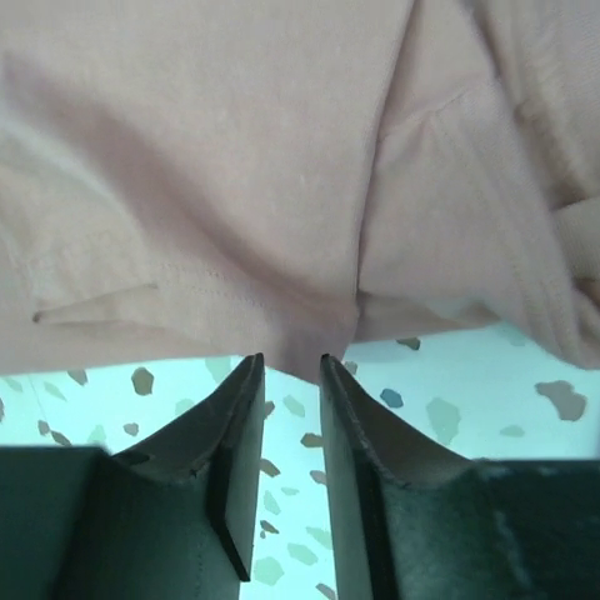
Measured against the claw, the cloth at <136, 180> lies left.
